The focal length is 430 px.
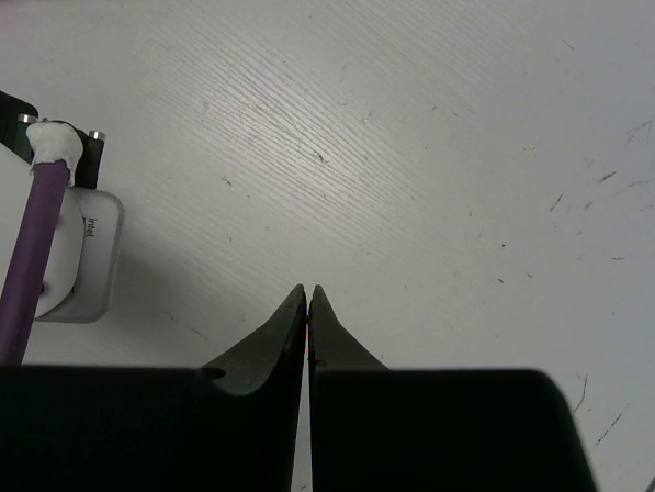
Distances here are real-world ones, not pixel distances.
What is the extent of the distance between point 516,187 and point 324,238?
13.9cm

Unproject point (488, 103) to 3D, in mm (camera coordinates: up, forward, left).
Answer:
(97, 294, -110)

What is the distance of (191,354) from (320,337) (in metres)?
0.203

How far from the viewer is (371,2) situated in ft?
0.921

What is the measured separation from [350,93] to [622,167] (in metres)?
0.205

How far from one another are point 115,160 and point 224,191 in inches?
2.71

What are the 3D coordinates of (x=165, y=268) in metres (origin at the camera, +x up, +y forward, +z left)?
(-0.014, 0.271, 0.103)

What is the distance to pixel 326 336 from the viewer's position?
98mm

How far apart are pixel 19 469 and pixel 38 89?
29.7 centimetres

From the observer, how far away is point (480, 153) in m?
0.294

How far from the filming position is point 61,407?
3.2 cm

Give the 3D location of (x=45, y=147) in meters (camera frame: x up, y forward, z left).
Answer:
(0.027, 0.116, 0.077)

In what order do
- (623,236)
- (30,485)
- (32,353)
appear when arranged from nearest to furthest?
(30,485) → (32,353) → (623,236)

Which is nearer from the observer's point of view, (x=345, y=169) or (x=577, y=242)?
(x=345, y=169)

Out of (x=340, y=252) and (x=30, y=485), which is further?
(x=340, y=252)

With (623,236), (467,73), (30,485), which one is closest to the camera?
(30,485)

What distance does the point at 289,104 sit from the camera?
10.90 inches

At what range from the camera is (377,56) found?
0.283m

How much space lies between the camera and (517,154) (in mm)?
298

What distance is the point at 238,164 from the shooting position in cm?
27.4

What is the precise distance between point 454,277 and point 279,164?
14.1cm

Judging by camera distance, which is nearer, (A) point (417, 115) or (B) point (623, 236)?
(A) point (417, 115)

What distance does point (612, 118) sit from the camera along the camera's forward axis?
0.306m
